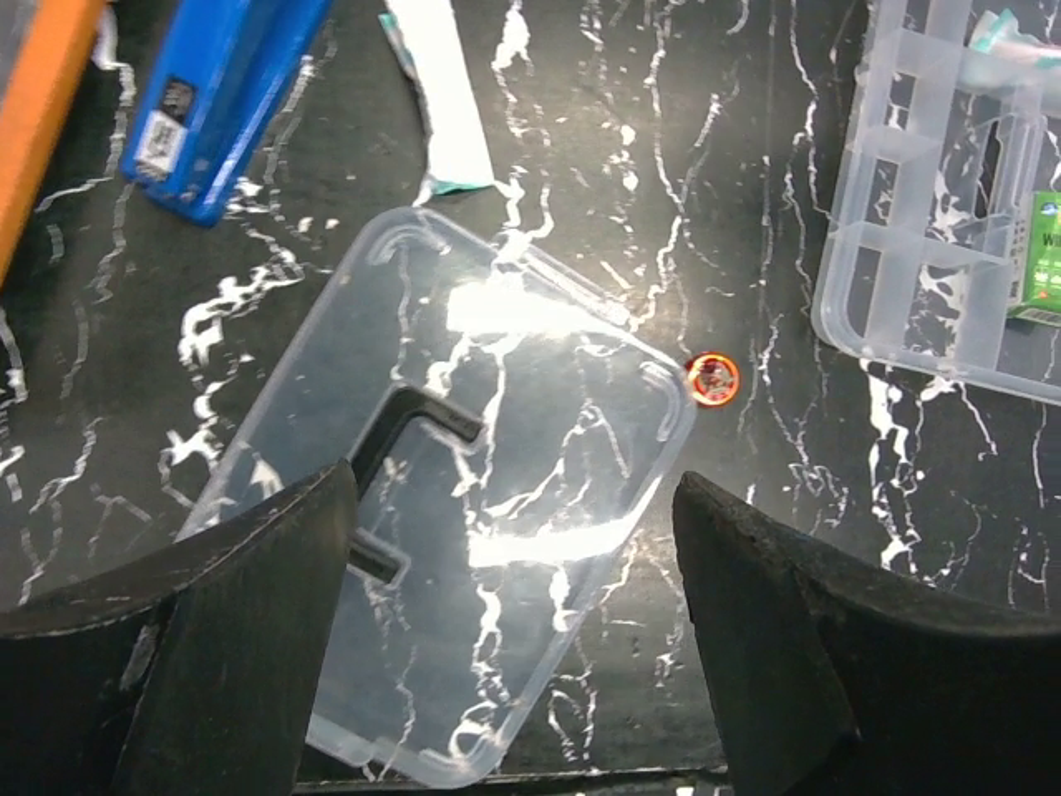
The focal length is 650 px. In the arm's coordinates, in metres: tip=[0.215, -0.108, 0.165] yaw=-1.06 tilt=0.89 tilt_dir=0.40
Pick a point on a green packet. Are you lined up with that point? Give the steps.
Green packet: at (1036, 241)
Spot straight below the gripper: (473, 447)
Offset right in the image ≈ 0.265 m
Offset up in the image ≈ 0.097 m
Image right, in the arm's axes = (cos(yaw), sin(yaw)) = (cos(-1.06), sin(-1.06)) = (0.489, -0.872)
Image up, in the arm's axes = (-sin(yaw), cos(yaw)) = (0.872, 0.489)
Move = offset right × image right + offset up × image up = 0.265 × (0.489, -0.872) + 0.097 × (0.872, 0.489) = (0.214, -0.184) m
Goal = tip + move = (0.215, -0.108) + (0.214, -0.184) = (0.429, -0.292) m
Length of the move = √(0.214² + (-0.184)²) = 0.282 m
Lined up (within 0.02 m)? 0.282 ≥ 0.02, so no
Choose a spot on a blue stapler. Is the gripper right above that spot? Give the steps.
Blue stapler: at (229, 57)
Spot straight below the gripper: (473, 447)
Offset right in the image ≈ -0.095 m
Offset up in the image ≈ 0.150 m
Image right, in the arm's axes = (cos(yaw), sin(yaw)) = (cos(-1.06), sin(-1.06)) = (0.489, -0.872)
Image up, in the arm's axes = (-sin(yaw), cos(yaw)) = (0.872, 0.489)
Move = offset right × image right + offset up × image up = -0.095 × (0.489, -0.872) + 0.150 × (0.872, 0.489) = (0.084, 0.156) m
Goal = tip + move = (0.215, -0.108) + (0.084, 0.156) = (0.299, 0.048) m
Length of the move = √(0.084² + 0.156²) = 0.177 m
Lined up (within 0.02 m)? 0.177 ≥ 0.02, so no
